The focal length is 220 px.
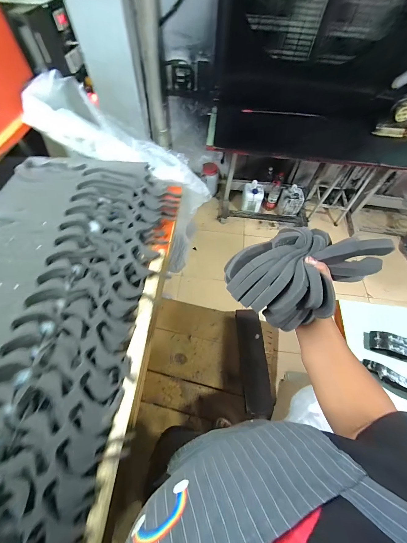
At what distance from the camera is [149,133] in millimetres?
1779

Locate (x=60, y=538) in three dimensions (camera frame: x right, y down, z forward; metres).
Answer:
(-0.215, 0.400, 0.335)

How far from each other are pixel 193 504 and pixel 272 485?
0.081 metres

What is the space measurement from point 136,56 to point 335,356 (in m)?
1.925

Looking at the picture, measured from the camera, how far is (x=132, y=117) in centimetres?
162.3

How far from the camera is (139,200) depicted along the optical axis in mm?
665

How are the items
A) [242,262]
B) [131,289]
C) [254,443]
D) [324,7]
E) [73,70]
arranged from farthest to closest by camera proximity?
[324,7] > [73,70] > [131,289] > [242,262] > [254,443]

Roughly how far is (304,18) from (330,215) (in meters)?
1.409

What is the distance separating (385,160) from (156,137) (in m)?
1.690

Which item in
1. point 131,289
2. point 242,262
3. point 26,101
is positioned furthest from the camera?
point 26,101

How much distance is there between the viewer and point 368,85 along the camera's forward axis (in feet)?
4.388

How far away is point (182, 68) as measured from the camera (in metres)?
1.490

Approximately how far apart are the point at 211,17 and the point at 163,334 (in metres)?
1.905

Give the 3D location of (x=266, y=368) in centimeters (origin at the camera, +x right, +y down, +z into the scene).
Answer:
(37.5, 57.5, 131.3)

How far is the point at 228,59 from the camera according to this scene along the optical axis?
143.3cm

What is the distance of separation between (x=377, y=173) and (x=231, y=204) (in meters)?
1.183

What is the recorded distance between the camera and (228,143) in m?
1.862

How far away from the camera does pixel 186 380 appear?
128.7cm

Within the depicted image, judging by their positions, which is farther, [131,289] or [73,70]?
[73,70]

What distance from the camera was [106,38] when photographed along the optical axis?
4.187 ft

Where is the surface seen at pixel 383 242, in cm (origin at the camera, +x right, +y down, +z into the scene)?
(25.1, -4.0, 30.7)

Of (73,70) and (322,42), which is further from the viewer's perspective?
(322,42)

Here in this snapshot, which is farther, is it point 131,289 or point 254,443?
point 131,289
